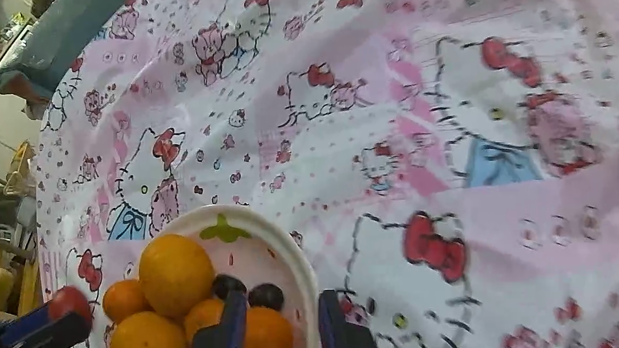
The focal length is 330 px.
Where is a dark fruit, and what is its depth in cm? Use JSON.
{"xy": [268, 296], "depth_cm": 21.3}
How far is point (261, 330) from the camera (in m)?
0.18
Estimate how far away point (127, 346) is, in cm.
20.6
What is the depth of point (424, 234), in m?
0.18
